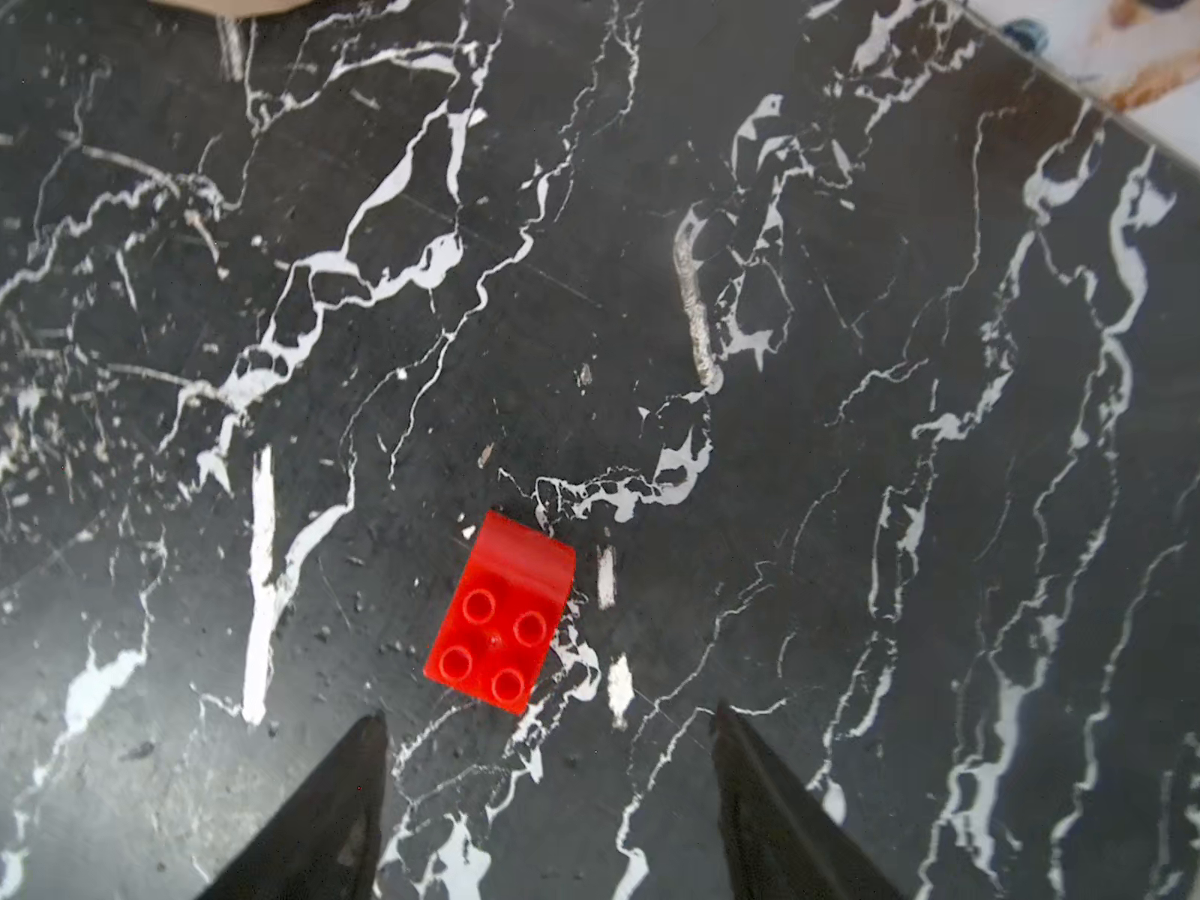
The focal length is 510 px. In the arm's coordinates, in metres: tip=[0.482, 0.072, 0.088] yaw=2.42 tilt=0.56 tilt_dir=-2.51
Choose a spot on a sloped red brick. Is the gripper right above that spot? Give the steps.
Sloped red brick: pixel (500, 624)
Spot straight below the gripper: (530, 658)
Gap right in the image ≈ -0.009 m
Gap up in the image ≈ 0.009 m
Image right, in the arm's axes = (cos(yaw), sin(yaw)) = (cos(2.42), sin(2.42)) = (-0.751, 0.661)
Image up, in the arm's axes = (-sin(yaw), cos(yaw)) = (-0.661, -0.751)
Move = gap right · image right + gap up · image up = -0.009 · (-0.751, 0.661) + 0.009 · (-0.661, -0.751) = (0.001, -0.013) m
Target = tip + move = (0.482, 0.072) + (0.001, -0.013) = (0.483, 0.059) m
Length of the move = √(0.001² + (-0.013)²) = 0.013 m
Lined up (within 0.02 m)? 0.013 < 0.02, so yes
